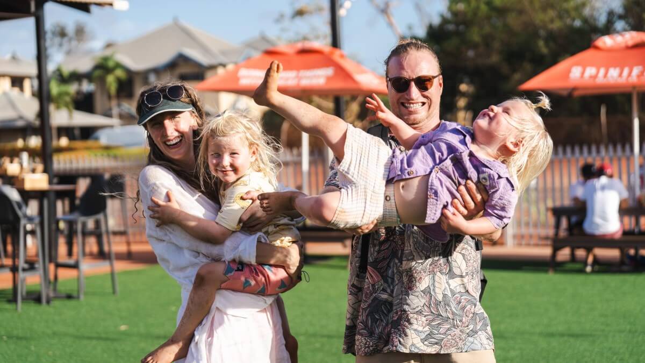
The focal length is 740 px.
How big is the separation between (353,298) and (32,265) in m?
7.30

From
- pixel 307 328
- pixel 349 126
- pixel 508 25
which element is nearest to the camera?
pixel 349 126

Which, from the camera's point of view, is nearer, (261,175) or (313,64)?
(261,175)

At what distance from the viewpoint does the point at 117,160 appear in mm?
17656

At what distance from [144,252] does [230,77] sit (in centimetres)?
433

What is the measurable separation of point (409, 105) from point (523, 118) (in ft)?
2.02

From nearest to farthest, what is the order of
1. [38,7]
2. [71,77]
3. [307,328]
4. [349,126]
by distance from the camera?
[349,126] → [307,328] → [38,7] → [71,77]

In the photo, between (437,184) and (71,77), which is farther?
(71,77)

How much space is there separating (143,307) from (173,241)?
227 inches

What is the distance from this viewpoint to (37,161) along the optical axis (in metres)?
33.8

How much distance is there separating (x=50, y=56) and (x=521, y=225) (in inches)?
2827

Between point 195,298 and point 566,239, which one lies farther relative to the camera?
point 566,239

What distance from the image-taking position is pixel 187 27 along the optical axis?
204 ft

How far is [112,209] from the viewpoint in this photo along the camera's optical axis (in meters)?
17.4

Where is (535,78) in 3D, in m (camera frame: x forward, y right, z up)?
(11.09, 3.18, 1.53)

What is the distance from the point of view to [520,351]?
6.10m

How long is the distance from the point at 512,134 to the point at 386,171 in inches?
19.5

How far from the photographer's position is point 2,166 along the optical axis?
16.0m

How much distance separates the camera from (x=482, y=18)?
124 ft

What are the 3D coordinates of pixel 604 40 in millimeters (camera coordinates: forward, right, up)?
(11156, 4227, 2120)

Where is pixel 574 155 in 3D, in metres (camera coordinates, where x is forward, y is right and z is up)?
(13.86, 4.69, 0.48)

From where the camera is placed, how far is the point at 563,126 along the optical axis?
34812 mm

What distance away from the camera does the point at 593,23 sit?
116 ft
